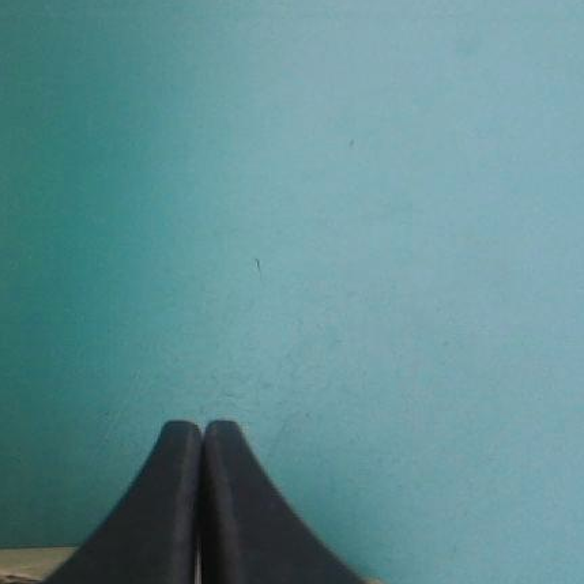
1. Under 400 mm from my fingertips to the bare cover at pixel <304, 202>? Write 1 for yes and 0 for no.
1
